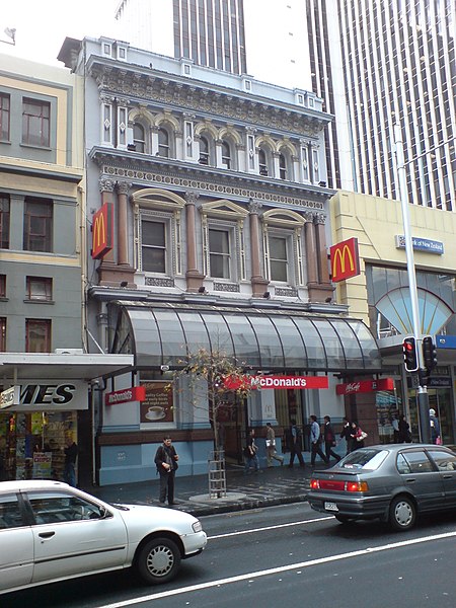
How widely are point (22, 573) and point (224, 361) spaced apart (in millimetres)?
10756

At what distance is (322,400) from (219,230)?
7933 mm

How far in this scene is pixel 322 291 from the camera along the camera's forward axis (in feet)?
87.9

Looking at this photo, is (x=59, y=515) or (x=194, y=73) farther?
(x=194, y=73)

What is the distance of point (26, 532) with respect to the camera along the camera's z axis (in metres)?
7.34

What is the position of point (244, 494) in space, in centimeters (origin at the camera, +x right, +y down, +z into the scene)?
(44, 496, 1698)

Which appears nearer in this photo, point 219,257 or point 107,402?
point 107,402

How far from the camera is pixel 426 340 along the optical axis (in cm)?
1914

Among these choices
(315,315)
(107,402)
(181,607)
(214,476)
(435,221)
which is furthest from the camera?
(435,221)

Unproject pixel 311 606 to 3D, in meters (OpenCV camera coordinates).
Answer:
(0.90, 3.25, 7.00)

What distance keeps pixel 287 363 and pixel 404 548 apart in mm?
13212

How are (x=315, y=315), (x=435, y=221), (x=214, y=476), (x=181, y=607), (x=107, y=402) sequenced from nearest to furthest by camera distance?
(x=181, y=607)
(x=214, y=476)
(x=107, y=402)
(x=315, y=315)
(x=435, y=221)

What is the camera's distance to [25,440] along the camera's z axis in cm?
2036

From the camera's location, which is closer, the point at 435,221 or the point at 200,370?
the point at 200,370

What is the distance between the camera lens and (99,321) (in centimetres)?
2184

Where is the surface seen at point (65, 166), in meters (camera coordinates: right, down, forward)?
(-5.42, -4.58, 21.70)

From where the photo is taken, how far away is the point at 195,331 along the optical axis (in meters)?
21.4

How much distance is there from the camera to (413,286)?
2122 centimetres

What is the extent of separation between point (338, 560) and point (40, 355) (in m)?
10.6

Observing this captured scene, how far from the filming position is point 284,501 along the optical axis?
16.0m

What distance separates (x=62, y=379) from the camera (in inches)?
802

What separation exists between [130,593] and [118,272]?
50.4 feet

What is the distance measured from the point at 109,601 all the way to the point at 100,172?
1766cm
